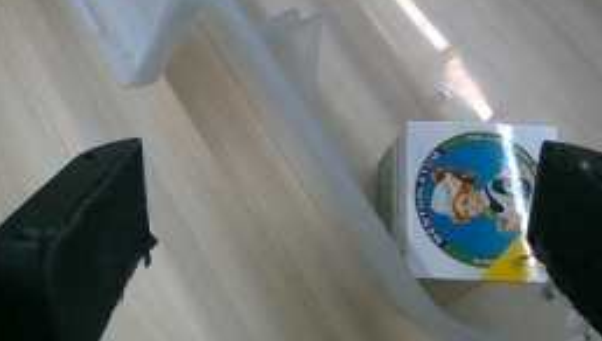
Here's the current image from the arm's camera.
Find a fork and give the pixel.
I can't answer that: there isn't a fork in the photo.

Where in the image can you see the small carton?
(467,199)

